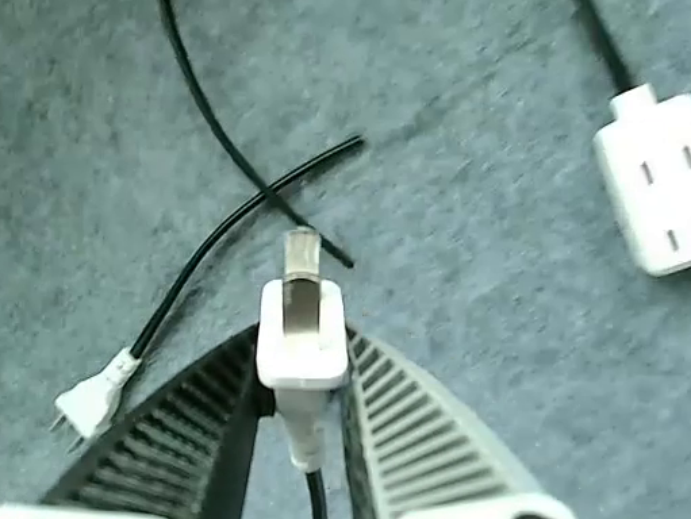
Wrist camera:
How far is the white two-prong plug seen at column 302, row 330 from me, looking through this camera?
about 4.7 in
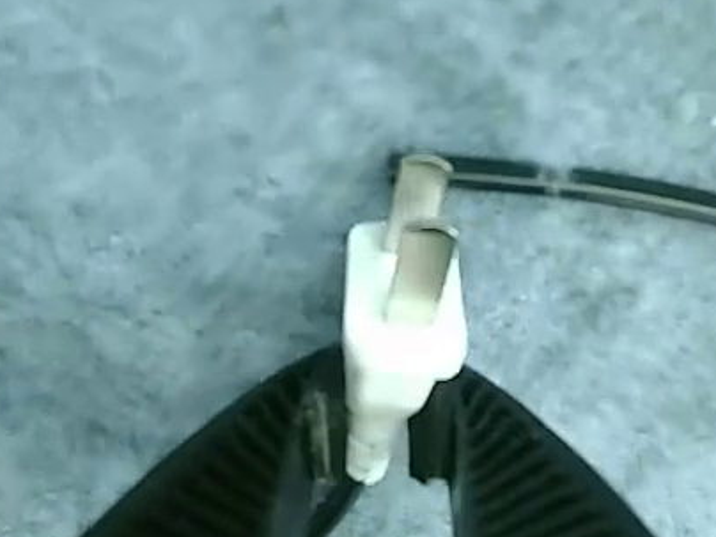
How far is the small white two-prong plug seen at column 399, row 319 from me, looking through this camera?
about 3.8 in
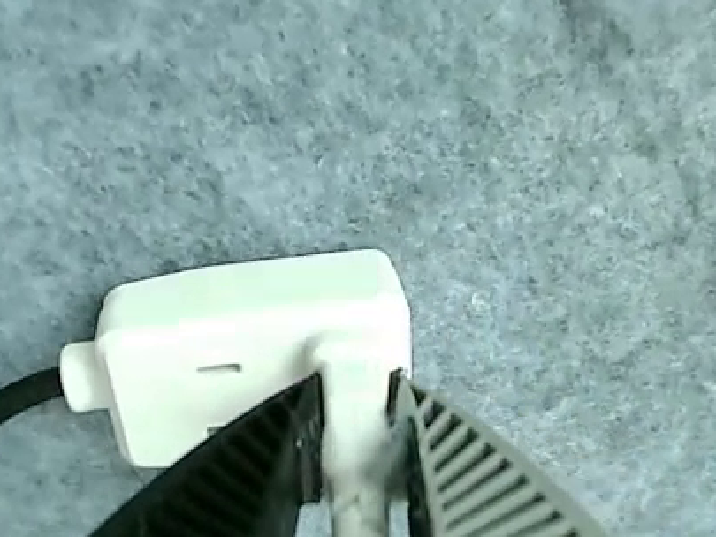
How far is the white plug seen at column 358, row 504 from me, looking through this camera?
about 4.6 in
